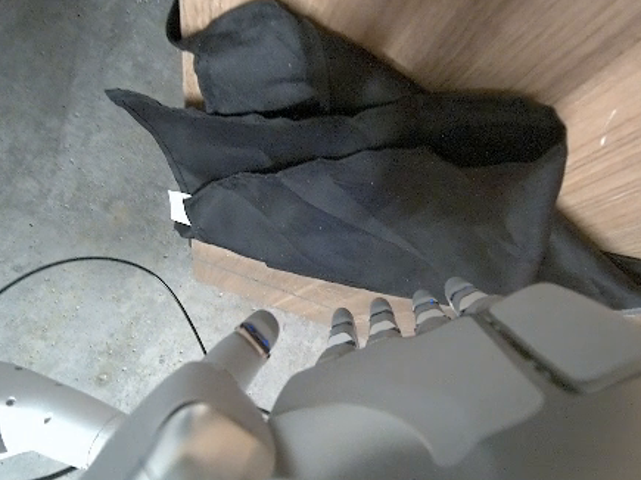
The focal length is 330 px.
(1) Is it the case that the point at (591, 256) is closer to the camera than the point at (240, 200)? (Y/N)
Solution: Y.
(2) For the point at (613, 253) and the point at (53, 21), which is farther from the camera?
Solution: The point at (53, 21) is further away.
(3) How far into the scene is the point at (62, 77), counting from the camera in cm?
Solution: The depth is 86.3 cm.
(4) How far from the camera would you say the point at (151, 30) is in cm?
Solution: Roughly 96.8 cm from the viewpoint.
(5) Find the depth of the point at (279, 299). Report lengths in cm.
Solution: Approximately 77.3 cm.
